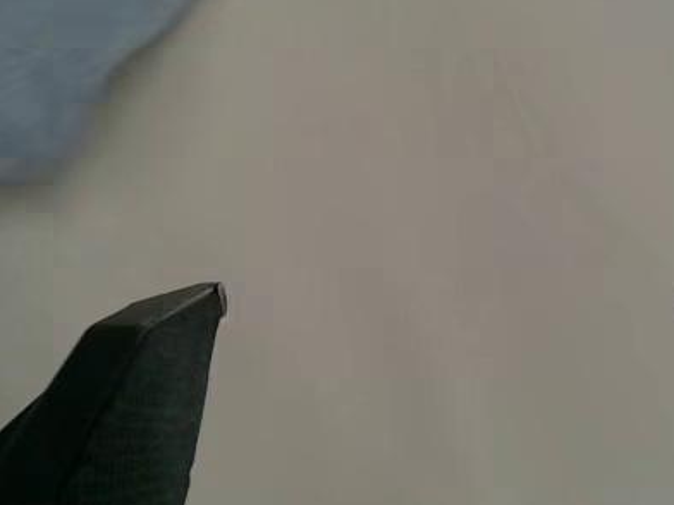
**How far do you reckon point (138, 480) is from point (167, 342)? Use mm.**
16

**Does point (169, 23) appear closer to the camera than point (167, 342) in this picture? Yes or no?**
no

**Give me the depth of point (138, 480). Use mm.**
71

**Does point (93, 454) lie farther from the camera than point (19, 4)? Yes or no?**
no

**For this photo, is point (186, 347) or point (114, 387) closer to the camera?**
point (114, 387)

